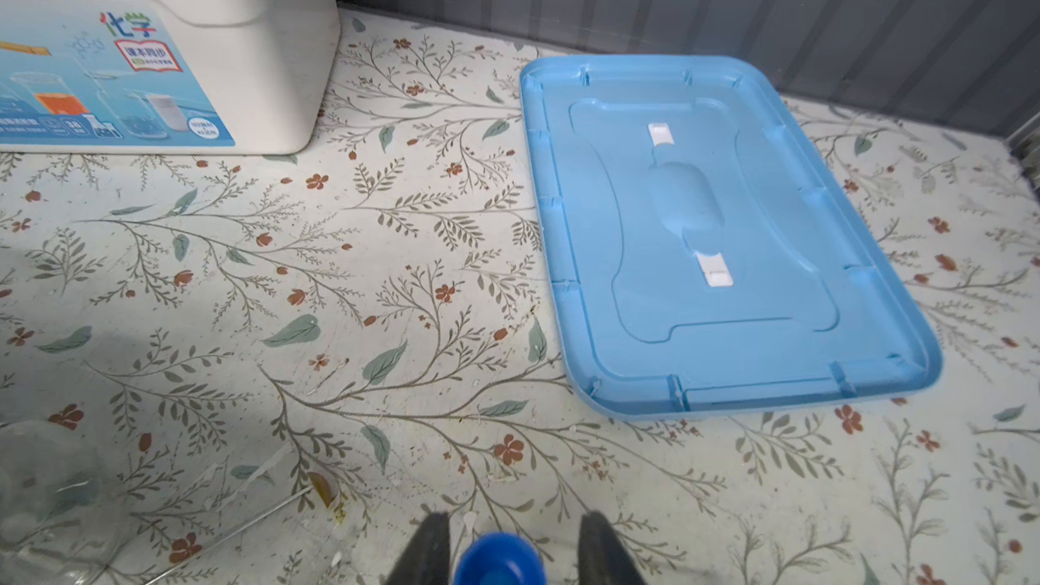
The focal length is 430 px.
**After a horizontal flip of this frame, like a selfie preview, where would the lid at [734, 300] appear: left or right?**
left

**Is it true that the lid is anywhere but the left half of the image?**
yes

